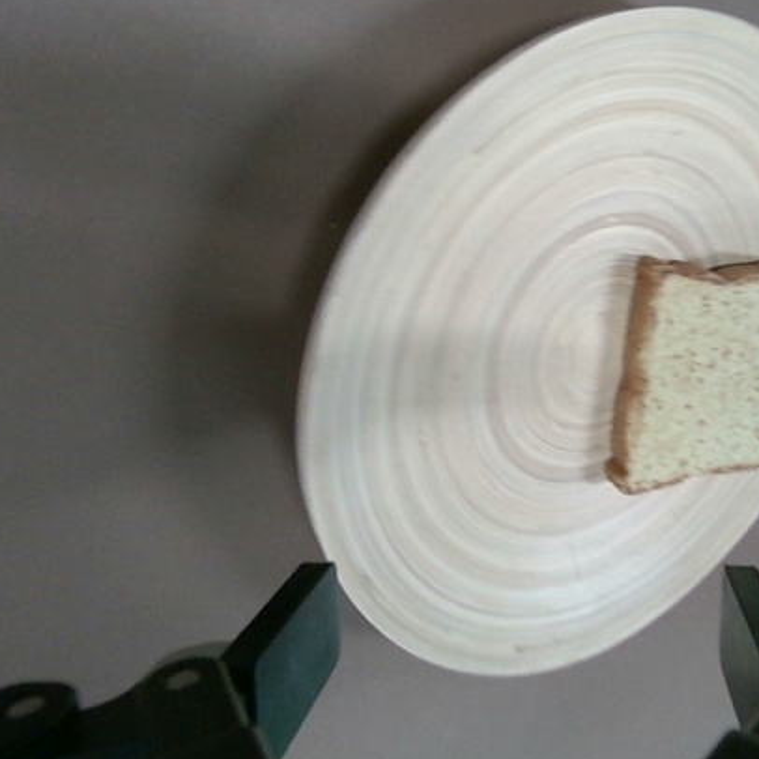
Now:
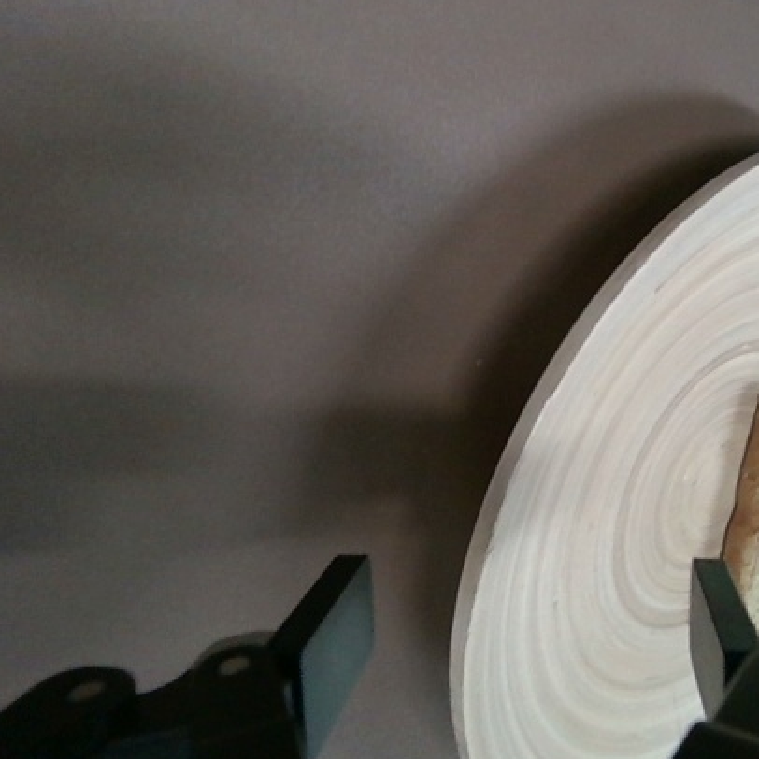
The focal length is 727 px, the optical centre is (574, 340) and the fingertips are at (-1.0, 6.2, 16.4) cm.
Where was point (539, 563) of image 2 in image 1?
[394, 401]
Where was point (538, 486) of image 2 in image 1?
[375, 329]
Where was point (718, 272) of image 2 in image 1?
[556, 141]
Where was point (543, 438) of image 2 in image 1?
[366, 288]
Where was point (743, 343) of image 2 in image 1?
[606, 214]
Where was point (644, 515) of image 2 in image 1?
[517, 373]
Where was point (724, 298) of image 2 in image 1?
[571, 168]
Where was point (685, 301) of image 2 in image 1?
[521, 168]
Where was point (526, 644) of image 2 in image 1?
[390, 473]
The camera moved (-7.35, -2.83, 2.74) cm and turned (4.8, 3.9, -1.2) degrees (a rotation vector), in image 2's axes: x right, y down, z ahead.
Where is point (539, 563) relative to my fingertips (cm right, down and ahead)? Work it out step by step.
In image 1: (394, 401)
Lens distortion: small
Without the rotation = (394, 401) rotated by (-4.8, -3.9, 1.2) degrees = (336, 460)
Shift in x = 336 - 539 = -203 px
Pixels from centre = 336 - 574 = -238 px
Depth = (focal length * move right - pixels from centre * move ahead) / shift = (727 * (-7.35) - (-238) * 2.74) / (-203) = (-5343.45 - (-652.12)) / (-203) = -4691.33 / (-203) = 23.1 cm
Right of the camera = (x - centre x) * depth / focal length = (539 - 574) * 23.1 / 727 = -1.1 cm
Down from the camera = (y - centre y) * depth / focal length = (563 - 340) * 23.1 / 727 = 7.1 cm
From the fingertips = (right, down, depth) - fingertips = (-1.1, 7.1, 23.1) - (-1.0, 6.2, 16.4) = (-0.1, 0.9, 6.7) cm
Between the fingers? no
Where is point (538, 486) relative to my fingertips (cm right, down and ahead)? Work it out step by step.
In image 1: (375, 329)
Lens distortion: small
Without the rotation = (375, 329) rotated by (-4.8, -3.9, 1.2) degrees = (320, 386)
Shift in x = 320 - 538 = -218 px
Pixels from centre = 320 - 574 = -254 px
Depth = (focal length * move right - pixels from centre * move ahead) / shift = (727 * (-7.35) - (-254) * 2.74) / (-218) = (-5343.45 - (-695.96)) / (-218) = -4647.49 / (-218) = 21.3 cm
Right of the camera = (x - centre x) * depth / focal length = (538 - 574) * 21.3 / 727 = -1.1 cm
Down from the camera = (y - centre y) * depth / focal length = (486 - 340) * 21.3 / 727 = 4.3 cm
From the fingertips = (right, down, depth) - fingertips = (-1.1, 4.3, 21.3) - (-1.0, 6.2, 16.4) = (-0.1, -1.9, 4.9) cm
Between the fingers? no
